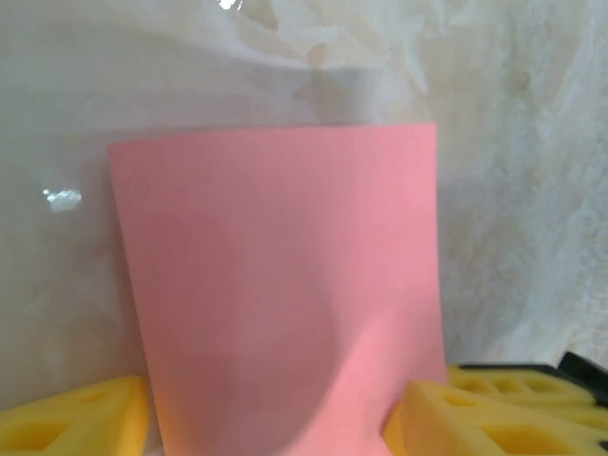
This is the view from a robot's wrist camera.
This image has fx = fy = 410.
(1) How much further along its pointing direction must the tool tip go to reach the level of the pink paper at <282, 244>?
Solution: 13 mm from the fingertips.
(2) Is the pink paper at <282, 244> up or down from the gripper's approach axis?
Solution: Shift up.
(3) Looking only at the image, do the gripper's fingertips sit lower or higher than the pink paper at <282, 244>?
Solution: In the image, the gripper's fingertips appear lower than the pink paper at <282, 244>.
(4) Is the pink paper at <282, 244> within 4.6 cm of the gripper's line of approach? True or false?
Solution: True.
